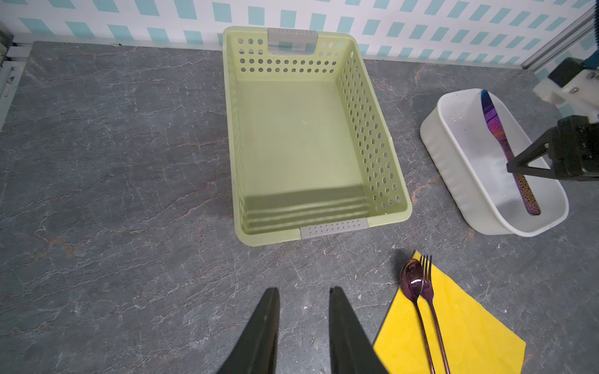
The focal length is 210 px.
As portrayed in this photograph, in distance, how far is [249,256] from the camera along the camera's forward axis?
281mm

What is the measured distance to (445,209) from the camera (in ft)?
1.205

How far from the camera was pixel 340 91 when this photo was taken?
39.8 cm

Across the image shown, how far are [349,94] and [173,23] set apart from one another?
13.51 inches

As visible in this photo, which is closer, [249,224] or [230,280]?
[230,280]

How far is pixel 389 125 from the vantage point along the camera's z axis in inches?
16.11

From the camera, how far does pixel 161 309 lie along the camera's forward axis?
243mm

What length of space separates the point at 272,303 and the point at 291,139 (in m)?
0.293

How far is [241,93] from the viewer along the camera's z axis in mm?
364

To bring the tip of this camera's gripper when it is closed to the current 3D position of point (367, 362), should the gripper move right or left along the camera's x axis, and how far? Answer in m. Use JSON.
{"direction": "right", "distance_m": 0.018}

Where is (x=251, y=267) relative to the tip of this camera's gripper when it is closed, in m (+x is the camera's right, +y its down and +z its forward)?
(-0.068, 0.057, 0.183)

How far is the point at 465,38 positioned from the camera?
514 millimetres

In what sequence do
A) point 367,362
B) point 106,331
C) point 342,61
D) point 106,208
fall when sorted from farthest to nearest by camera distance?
point 342,61 → point 106,208 → point 106,331 → point 367,362

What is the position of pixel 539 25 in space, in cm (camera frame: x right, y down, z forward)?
(58.1, -35.7, 51.4)

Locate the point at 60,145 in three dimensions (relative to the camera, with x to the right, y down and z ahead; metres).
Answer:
(-0.331, -0.044, 0.285)

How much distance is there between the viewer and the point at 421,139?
1.347 feet

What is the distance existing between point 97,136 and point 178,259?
0.678ft

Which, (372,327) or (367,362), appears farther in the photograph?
(372,327)

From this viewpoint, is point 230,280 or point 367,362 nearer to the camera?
point 367,362

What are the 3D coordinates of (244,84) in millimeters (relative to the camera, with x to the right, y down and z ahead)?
(-105, -159, 371)

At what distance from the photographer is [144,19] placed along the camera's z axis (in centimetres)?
36.8

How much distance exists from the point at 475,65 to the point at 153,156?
0.819 metres

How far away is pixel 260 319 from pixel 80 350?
0.290 meters

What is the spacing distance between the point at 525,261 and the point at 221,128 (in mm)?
559

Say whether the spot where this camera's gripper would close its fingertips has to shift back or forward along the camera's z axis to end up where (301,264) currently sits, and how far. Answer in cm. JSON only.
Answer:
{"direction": "forward", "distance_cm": 19.6}

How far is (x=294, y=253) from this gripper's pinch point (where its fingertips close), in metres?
0.204

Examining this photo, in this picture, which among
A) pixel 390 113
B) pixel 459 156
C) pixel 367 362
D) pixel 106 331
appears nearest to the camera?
pixel 367 362
